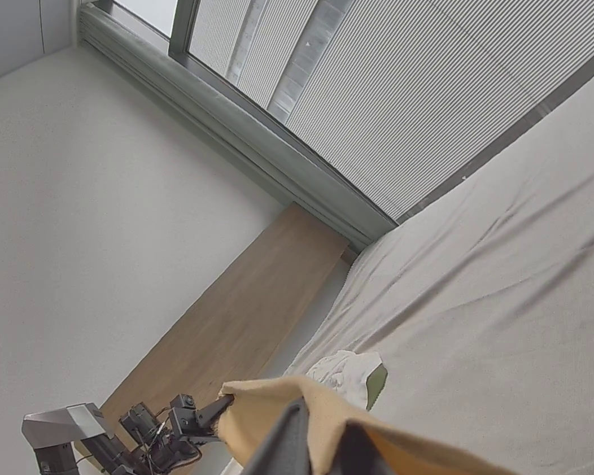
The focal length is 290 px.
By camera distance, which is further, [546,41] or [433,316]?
[546,41]

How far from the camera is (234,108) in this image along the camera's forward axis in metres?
1.422

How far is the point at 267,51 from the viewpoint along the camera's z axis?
1.311 m

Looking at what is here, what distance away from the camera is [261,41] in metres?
1.291

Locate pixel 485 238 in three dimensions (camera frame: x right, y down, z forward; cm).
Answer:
(44.3, -0.1, 61.2)

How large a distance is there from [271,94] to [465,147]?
0.989 m

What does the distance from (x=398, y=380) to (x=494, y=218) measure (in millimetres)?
450

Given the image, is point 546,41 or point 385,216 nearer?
point 546,41

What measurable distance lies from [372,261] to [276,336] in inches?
21.02

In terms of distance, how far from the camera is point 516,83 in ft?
2.664

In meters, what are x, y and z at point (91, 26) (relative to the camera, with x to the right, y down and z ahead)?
(-1.376, -1.389, 1.454)

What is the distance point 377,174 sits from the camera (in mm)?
1388

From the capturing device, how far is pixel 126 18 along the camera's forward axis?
1533mm

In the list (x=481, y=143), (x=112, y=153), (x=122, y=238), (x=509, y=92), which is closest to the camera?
(x=509, y=92)

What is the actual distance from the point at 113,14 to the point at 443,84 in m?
2.088

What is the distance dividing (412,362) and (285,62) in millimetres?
1365

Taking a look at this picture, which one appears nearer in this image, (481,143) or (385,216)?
(481,143)

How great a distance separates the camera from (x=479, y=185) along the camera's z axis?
2.782 ft

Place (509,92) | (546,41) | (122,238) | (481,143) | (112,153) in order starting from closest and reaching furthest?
(546,41)
(509,92)
(481,143)
(122,238)
(112,153)

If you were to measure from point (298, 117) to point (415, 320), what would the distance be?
46.57 inches

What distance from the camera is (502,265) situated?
0.493 meters

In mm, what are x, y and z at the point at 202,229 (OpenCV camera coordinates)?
(-463, -40, 1411)

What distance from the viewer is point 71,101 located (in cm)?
142.2
